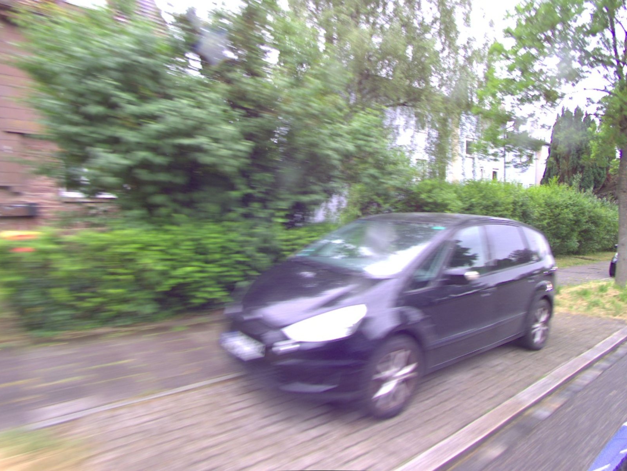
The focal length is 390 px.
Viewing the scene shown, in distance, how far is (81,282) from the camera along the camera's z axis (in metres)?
5.05

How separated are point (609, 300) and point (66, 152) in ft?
33.8

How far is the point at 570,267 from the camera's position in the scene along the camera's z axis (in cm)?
1442

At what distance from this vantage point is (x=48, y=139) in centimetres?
578

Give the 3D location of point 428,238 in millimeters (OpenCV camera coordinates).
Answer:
(1075, 23, 3610)

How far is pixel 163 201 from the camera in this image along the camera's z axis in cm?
565

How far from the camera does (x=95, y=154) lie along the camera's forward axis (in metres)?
4.80

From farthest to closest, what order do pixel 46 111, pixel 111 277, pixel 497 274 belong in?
pixel 46 111, pixel 111 277, pixel 497 274

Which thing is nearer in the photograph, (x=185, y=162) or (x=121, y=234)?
(x=121, y=234)

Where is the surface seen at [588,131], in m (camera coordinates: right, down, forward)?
(5.92, -2.15, 8.17)

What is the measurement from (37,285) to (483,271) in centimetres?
518

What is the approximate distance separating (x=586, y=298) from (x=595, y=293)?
34 centimetres

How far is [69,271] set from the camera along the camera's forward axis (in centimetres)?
476

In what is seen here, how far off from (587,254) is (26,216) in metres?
25.2

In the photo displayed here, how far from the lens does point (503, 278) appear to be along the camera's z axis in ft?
13.1

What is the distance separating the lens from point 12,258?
478cm

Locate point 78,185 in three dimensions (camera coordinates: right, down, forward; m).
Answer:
(-3.60, -0.74, 6.06)

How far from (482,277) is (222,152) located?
345 centimetres

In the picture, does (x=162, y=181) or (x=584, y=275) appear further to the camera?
(x=584, y=275)

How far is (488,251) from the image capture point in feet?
13.2

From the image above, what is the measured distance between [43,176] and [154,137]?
72.2 inches

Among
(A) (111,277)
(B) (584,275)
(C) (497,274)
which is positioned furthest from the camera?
(B) (584,275)

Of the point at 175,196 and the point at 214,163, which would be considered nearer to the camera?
the point at 214,163
